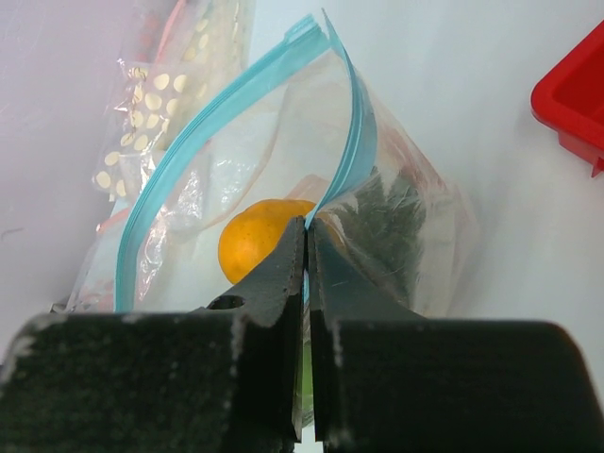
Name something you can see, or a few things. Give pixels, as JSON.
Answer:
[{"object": "light-blue zipper", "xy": [189, 151]}]

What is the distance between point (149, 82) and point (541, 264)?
0.655 meters

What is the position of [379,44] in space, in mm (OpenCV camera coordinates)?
(93, -232, 461)

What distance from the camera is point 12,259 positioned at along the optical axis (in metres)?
0.692

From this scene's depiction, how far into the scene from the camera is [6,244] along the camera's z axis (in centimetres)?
68.0

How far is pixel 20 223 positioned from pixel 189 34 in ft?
1.655

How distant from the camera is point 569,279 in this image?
28.2 centimetres

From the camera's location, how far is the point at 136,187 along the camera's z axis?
63.4 cm

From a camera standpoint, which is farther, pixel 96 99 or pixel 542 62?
pixel 96 99

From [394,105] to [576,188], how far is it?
20.2cm

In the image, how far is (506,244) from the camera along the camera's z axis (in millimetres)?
313

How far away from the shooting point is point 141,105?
656mm

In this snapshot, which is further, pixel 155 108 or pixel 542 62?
pixel 155 108

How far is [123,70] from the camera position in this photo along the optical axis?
0.804 m

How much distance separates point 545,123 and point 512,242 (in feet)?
0.326

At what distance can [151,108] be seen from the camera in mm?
647

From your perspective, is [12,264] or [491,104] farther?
[12,264]

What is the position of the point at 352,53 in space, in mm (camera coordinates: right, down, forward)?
(61, -231, 483)
